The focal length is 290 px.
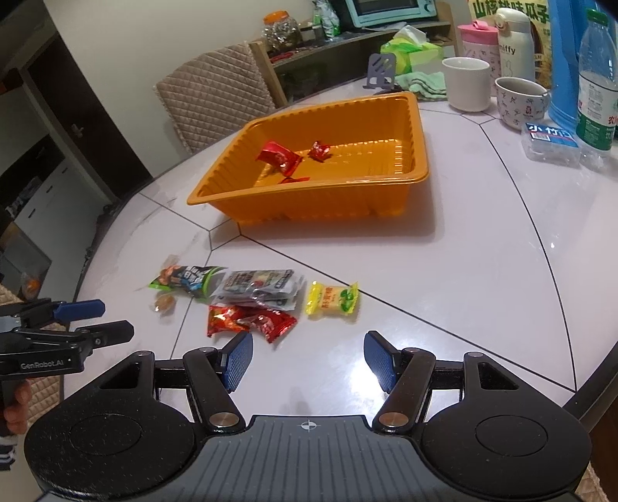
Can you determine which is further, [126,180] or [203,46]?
[126,180]

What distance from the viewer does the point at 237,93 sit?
1.025 metres

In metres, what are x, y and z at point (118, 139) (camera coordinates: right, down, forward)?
(-1.910, -1.275, 2.214)

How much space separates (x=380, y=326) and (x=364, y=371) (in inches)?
1.61

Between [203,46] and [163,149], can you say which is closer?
[203,46]

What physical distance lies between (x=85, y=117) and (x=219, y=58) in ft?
7.443

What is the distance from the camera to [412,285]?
0.244 metres

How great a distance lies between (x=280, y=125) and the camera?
1.390ft

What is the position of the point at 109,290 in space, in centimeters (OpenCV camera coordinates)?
(-34.0, 4.0, 40.4)

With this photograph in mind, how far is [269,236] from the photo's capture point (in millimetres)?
344

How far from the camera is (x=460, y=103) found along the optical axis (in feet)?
1.240

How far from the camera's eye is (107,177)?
2478 millimetres

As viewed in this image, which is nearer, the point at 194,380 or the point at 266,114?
the point at 194,380

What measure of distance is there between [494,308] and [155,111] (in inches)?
60.37

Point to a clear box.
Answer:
[550, 142]

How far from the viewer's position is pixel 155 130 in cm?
120.1

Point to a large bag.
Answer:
[542, 37]

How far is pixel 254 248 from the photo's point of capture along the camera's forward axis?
340 mm

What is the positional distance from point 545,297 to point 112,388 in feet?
0.953
